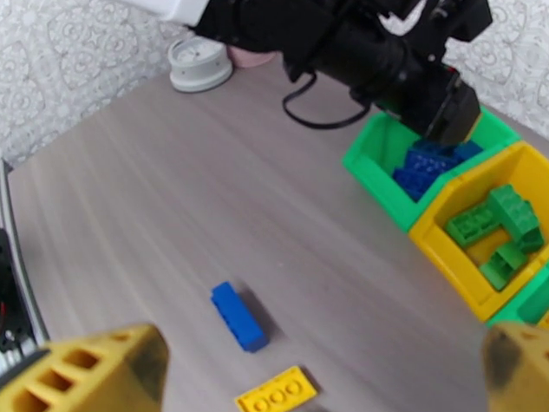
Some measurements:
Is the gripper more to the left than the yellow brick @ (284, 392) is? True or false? false
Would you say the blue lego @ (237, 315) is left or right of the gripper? Relative to the gripper, the blue lego @ (237, 315) is on the left.
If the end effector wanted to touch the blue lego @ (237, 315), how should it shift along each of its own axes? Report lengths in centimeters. The fingertips will meet the blue lego @ (237, 315) after a gripper-frame move of 8.1 centimetres left, 15.9 centimetres down and 14.4 centimetres forward.
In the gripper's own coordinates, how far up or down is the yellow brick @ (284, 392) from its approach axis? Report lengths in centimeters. Aligning the fingers with the yellow brick @ (284, 392), as seen in the wrist camera, takes a vertical move of 19.9 centimetres down.
